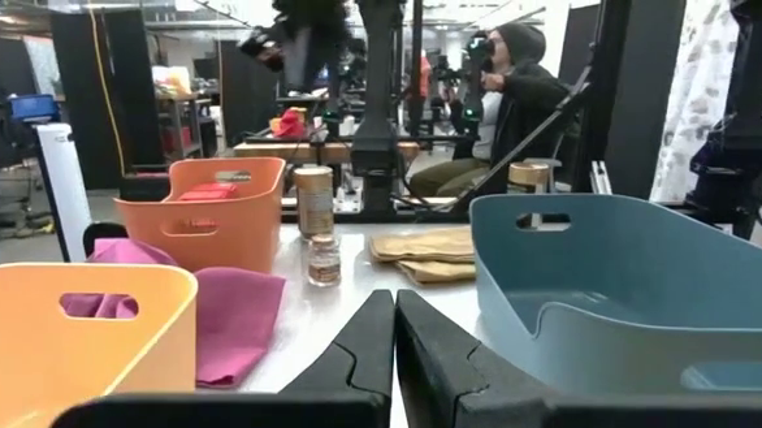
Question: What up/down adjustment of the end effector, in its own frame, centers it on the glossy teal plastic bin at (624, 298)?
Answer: 6.2 inches down

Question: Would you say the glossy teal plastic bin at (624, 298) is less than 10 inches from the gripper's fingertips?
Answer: nope

